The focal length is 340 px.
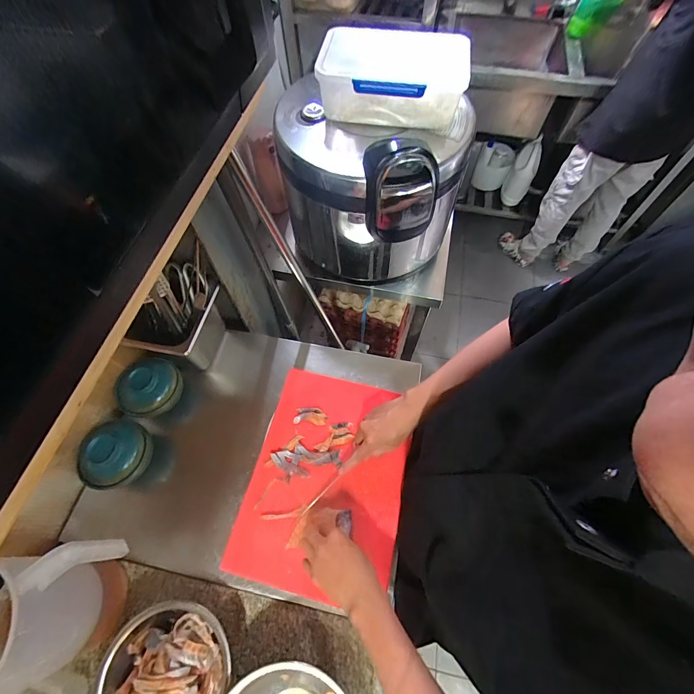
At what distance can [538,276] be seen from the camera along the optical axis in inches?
82.79

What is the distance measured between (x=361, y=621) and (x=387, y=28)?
98.9cm

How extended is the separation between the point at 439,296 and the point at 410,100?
52.8 cm

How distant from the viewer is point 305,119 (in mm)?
648

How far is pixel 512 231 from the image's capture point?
225.1 cm

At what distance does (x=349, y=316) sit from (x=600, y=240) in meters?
1.682

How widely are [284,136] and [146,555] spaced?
81.6 cm

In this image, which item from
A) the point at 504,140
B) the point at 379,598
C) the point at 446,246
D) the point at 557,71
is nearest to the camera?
the point at 379,598

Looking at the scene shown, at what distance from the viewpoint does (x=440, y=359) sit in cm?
187.1

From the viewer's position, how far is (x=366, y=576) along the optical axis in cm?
47.9

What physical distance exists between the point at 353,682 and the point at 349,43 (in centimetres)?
115.0

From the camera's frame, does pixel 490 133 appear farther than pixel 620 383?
Yes

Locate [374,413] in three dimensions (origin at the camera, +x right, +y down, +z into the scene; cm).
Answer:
(4.8, 11.7, 60.9)

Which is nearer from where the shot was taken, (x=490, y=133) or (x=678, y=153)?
(x=678, y=153)

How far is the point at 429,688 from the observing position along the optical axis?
0.387 meters

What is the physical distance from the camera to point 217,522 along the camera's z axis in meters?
0.658

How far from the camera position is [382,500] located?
2.070 feet

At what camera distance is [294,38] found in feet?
4.290

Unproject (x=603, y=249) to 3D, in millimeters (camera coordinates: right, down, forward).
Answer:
(1540, -584, 2062)

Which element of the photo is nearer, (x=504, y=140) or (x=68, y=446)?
(x=68, y=446)

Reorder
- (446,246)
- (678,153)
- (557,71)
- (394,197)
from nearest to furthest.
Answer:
(394,197)
(446,246)
(678,153)
(557,71)

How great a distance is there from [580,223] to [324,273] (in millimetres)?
1763

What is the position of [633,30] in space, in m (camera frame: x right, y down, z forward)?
(1.393, -1.537, 1.670)
